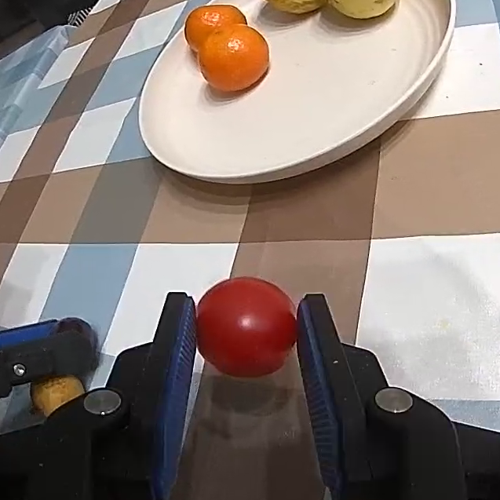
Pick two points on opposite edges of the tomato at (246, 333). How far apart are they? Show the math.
True size: about 2.8 cm
Edges: (246, 276), (246, 377)
Size in the image = 377 - 276 = 101 px
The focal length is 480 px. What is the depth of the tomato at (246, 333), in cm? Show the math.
Depth = focal length * true size / size in the image = 480 * 2.8 / 101 = 13.3 cm
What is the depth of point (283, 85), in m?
0.28
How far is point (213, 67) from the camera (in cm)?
27.5
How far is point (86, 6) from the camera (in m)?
2.02
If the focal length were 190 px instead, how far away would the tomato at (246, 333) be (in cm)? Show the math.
Depth = focal length * true size / size in the image = 190 * 2.8 / 101 = 5.3 cm
